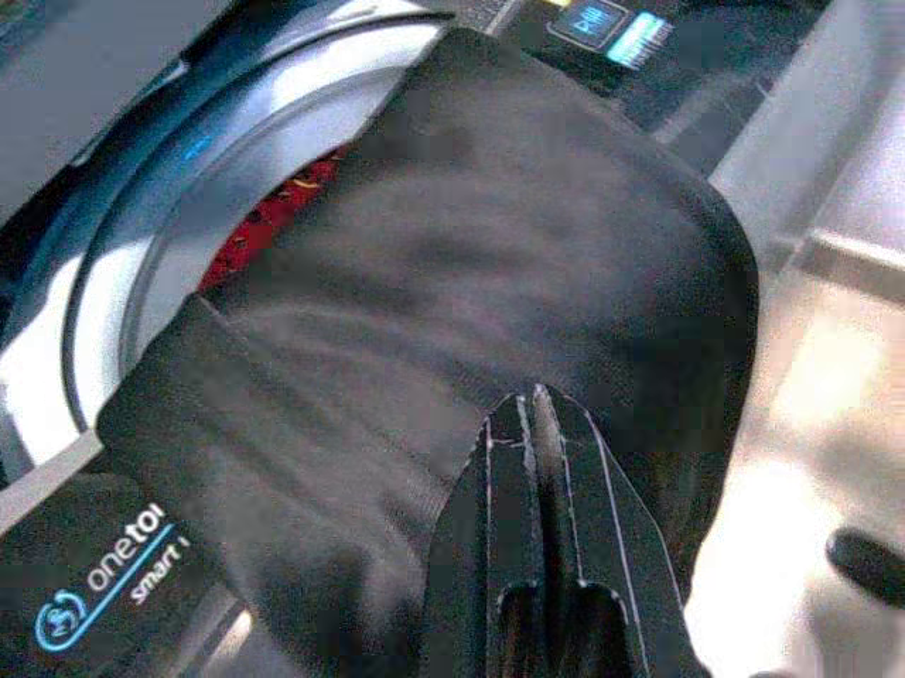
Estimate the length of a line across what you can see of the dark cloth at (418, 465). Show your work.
Actual size ≈ 13.4 cm
Edges: (266, 622), (698, 177)
Size in pixels = √((698 − 266)² + (622 − 177)²) = 620 px
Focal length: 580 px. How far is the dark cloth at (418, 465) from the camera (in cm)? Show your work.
Depth = focal length × actual size ÷ size in pixels = 580 × 13.4 ÷ 620 = 12.5 cm
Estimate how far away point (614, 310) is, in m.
0.128
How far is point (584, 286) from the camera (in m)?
0.129
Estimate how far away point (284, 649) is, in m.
0.103
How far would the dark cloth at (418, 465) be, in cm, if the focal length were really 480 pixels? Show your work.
Depth = focal length × actual size ÷ size in pixels = 480 × 13.4 ÷ 620 = 10.4 cm
